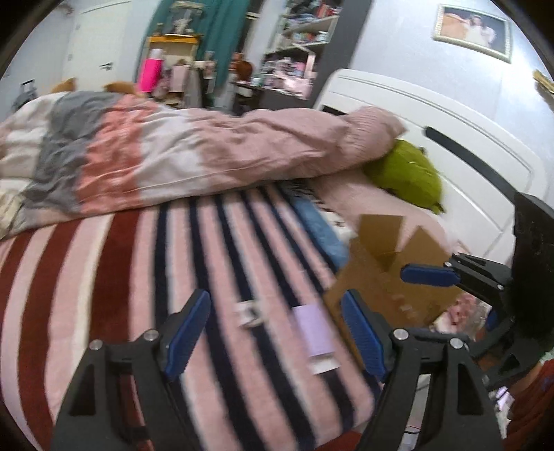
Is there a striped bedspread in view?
Yep

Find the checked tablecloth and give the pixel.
I can't answer that: there isn't a checked tablecloth in the photo.

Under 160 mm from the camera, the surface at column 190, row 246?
Nope

